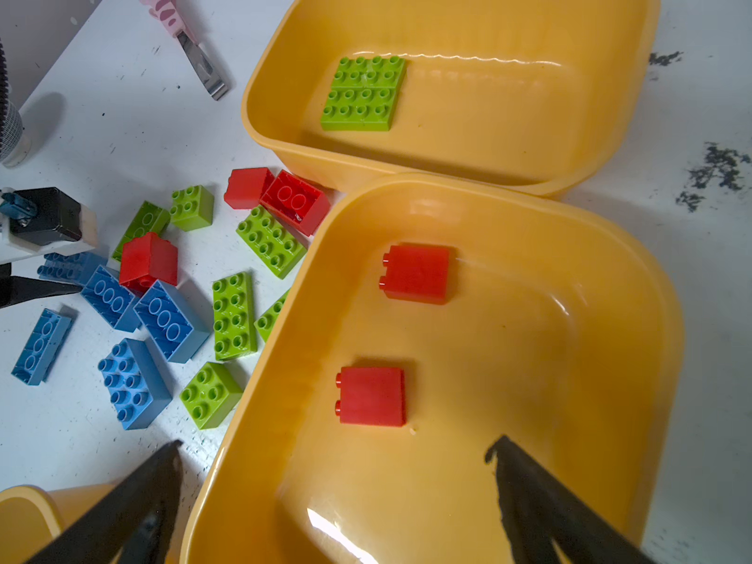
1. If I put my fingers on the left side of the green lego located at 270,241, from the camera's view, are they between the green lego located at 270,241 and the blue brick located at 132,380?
yes
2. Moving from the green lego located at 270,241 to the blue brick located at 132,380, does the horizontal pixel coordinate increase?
no
